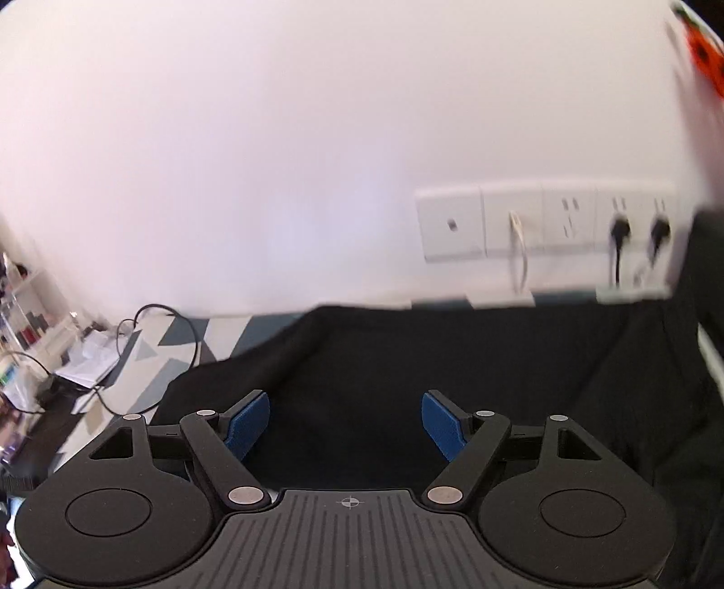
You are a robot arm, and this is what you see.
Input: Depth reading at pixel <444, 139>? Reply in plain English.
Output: 33.4 cm, roughly.
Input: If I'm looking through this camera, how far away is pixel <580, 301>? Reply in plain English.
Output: About 37.5 cm from the camera.
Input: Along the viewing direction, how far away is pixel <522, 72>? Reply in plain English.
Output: 26.5 cm or so.
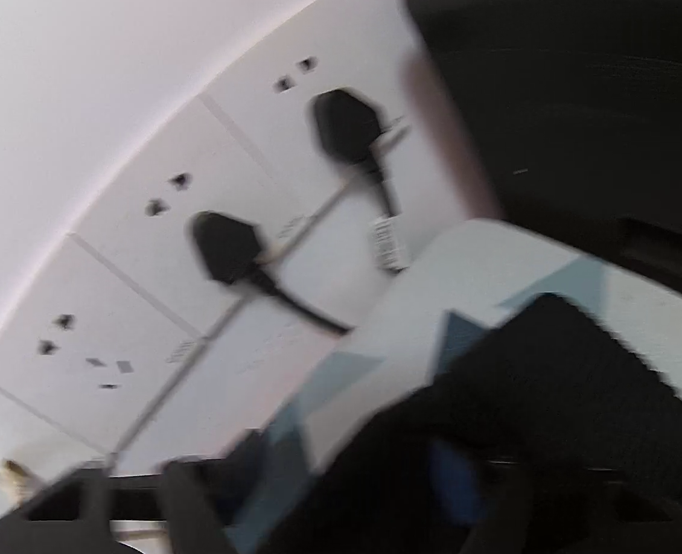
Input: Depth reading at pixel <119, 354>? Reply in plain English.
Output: 20.3 cm, roughly.
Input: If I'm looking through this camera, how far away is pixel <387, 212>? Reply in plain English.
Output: About 26.0 cm from the camera.
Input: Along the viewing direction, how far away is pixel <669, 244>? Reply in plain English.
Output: 17.5 cm or so.
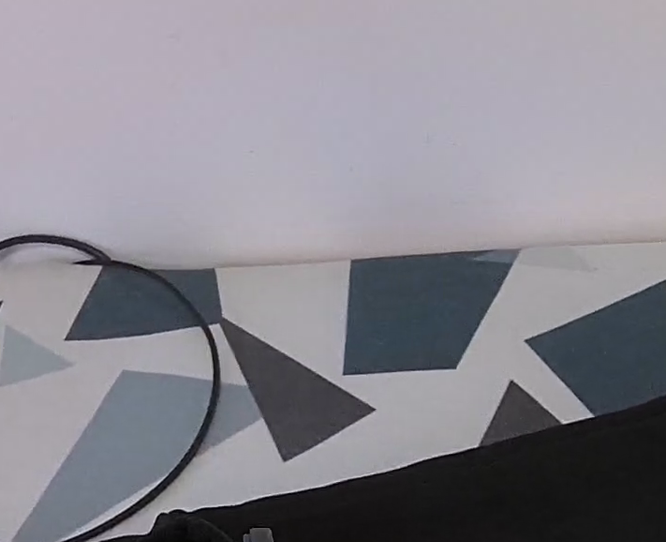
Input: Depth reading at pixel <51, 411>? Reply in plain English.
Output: 36.6 cm, roughly.
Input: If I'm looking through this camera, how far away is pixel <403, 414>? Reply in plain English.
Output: About 33.7 cm from the camera.
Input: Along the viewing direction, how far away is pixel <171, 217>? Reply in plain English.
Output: 45.3 cm or so.
